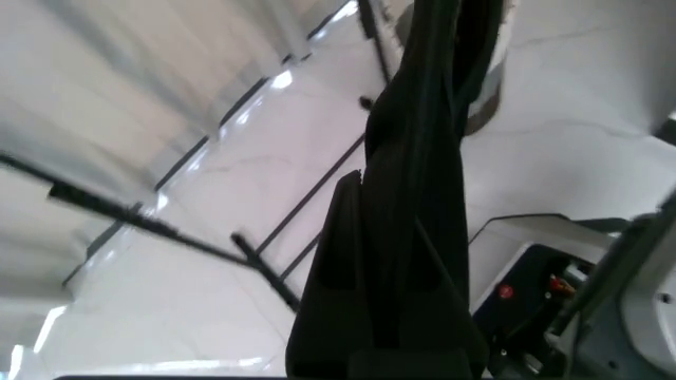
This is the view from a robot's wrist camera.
Please report the distance between the lens and pixel (149, 79).
[1] 4.1 feet [2] 5.9 feet [3] 8.6 feet [4] 2.8 feet
=> 1
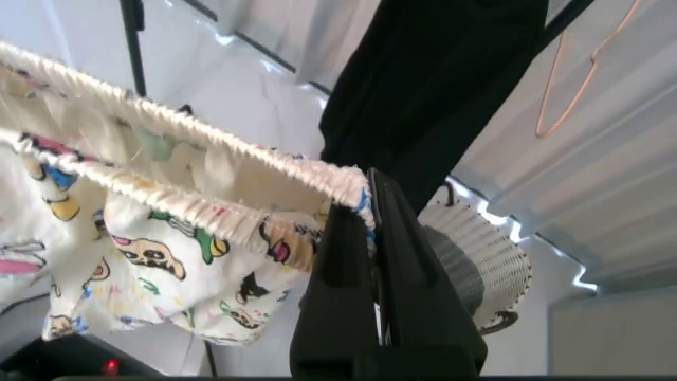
Please report the distance between the lens and pixel (149, 346).
[1] 2.2 feet [2] 3.2 feet
=> 1
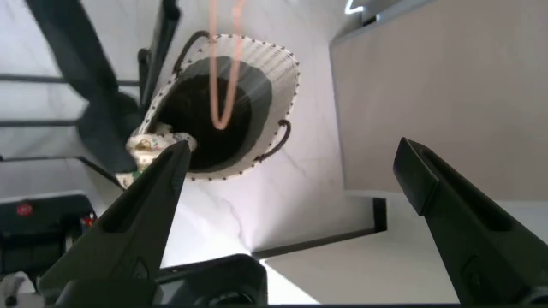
Please report the distance between the lens and pixel (247, 86).
[1] 4.8 feet [2] 3.4 feet
=> 2
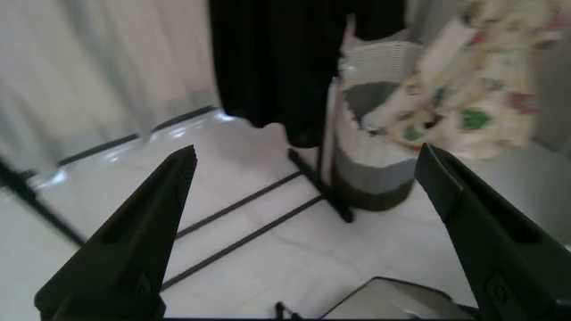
Please report the distance between the lens and pixel (40, 173).
[1] 6.8 feet [2] 12.1 feet [3] 3.8 feet [4] 21.7 feet
=> 3
